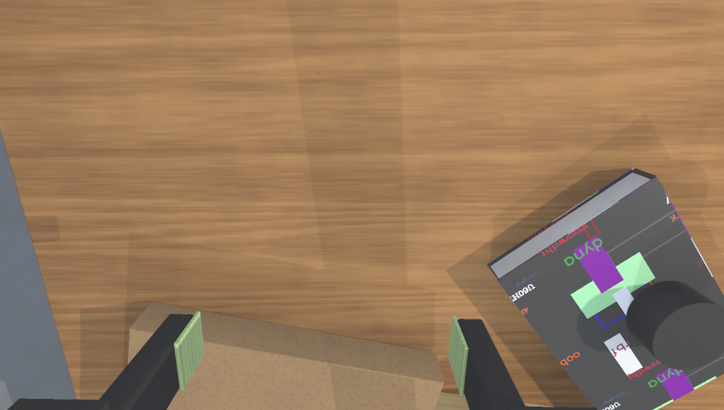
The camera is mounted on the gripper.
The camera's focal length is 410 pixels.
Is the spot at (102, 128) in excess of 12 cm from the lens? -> yep
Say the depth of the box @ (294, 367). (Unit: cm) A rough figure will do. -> Roughly 28 cm from the viewpoint.
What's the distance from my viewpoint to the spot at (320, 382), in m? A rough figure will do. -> Depth: 0.28 m.
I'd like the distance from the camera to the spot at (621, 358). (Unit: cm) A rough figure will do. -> Looks like 30 cm.
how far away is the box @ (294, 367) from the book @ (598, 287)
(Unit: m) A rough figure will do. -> That's roughly 0.21 m.
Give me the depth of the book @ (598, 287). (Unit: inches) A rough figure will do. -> The book @ (598, 287) sits about 11 in away.
